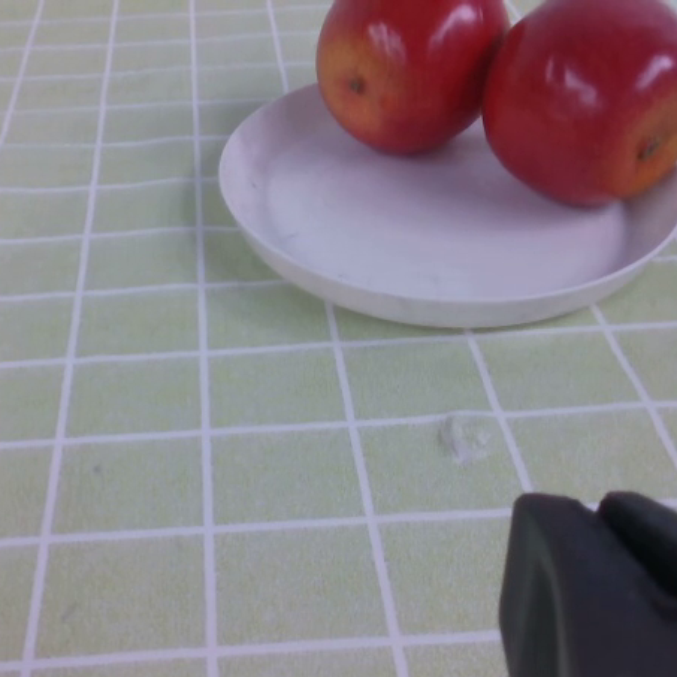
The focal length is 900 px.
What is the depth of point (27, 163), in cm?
43.3
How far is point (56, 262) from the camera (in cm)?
37.1
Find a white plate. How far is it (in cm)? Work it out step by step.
Position in the image: (435, 247)
Endpoints: (219, 175), (646, 264)
Span in the image = √((646 − 219)² + (264 − 175)²) = 436 px
Physical span ≈ 16.7 cm
Distance = focal length × physical span ÷ span in the image = 900 × 16.7 ÷ 436 = 34.5 cm
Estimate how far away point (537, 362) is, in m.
0.313
